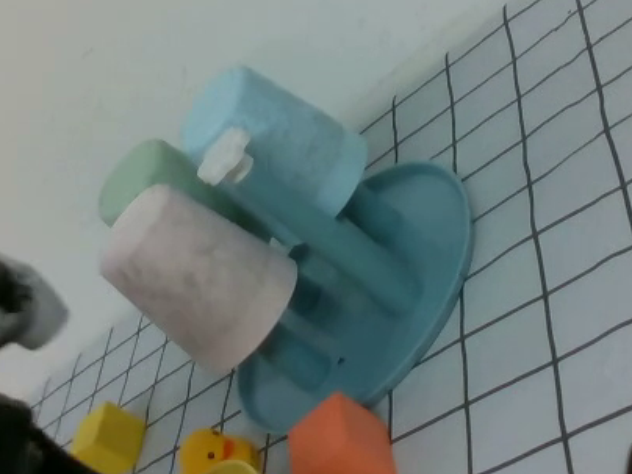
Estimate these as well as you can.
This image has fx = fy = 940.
In this image, the depth of the spot at (246, 72) is roughly 469 mm.
In this photo, of the spot at (620, 427) and the spot at (390, 298), the one closer to the camera is the spot at (620, 427).
The spot at (207, 246) appears at a camera distance of 442 mm.
Straight-line distance, the spot at (246, 72) to the spot at (348, 308): 129 mm.
